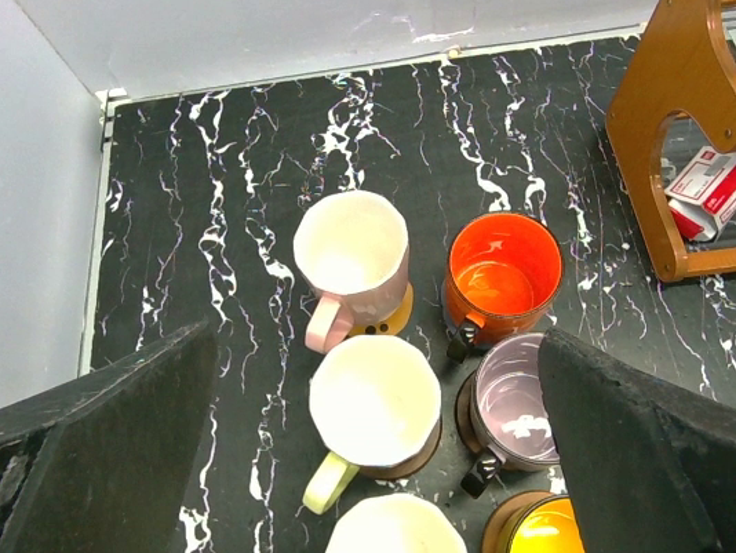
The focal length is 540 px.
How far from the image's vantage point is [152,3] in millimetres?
523

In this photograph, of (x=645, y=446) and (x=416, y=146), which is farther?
(x=416, y=146)

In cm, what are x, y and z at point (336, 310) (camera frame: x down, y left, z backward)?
(2.4, 2.2, -38.4)

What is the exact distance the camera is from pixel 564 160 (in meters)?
0.54

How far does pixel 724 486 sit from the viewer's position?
66 mm

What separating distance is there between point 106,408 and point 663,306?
48.5 cm

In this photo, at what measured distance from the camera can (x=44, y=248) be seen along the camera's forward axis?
1.639ft

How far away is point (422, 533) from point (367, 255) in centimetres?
19.1

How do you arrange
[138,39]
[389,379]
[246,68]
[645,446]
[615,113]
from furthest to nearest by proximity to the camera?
[246,68]
[138,39]
[615,113]
[389,379]
[645,446]

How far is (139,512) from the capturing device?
105mm

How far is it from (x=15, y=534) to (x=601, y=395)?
97 mm

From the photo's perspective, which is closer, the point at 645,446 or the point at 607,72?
the point at 645,446

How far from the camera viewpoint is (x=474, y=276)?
1.586 ft

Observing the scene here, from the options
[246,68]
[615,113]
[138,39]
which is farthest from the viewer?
[246,68]

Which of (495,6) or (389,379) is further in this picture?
(495,6)

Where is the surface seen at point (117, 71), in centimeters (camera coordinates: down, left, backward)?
(-22.5, 27.4, -58.9)

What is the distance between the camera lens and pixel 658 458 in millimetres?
82

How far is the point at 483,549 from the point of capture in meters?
0.40

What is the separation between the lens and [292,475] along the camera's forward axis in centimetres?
44.2

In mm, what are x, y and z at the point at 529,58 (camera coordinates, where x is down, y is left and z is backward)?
(-243, -181, -591)

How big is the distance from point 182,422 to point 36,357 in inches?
16.70

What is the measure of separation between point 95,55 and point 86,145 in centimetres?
9.5

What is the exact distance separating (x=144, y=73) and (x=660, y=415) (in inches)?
25.27
